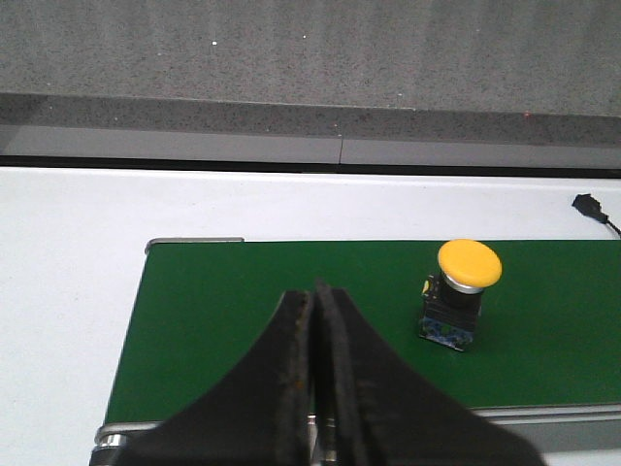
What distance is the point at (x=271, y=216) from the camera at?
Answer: 0.528 m
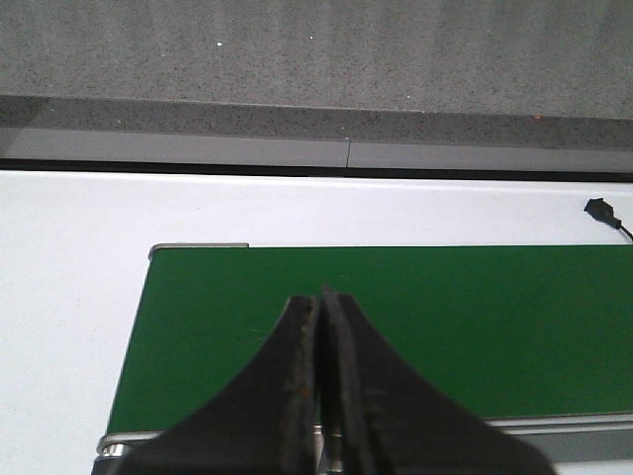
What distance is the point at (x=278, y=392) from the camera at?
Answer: 0.072 m
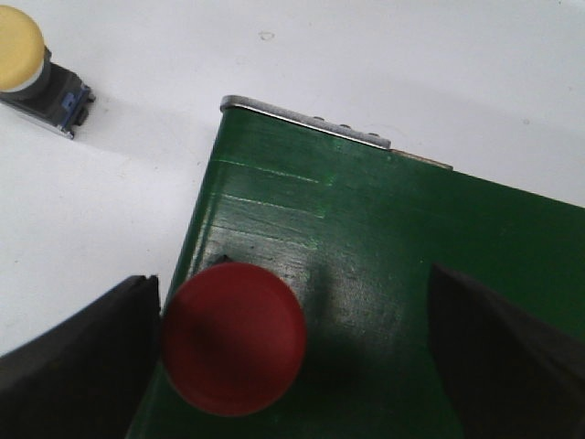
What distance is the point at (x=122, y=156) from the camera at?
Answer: 0.264 m
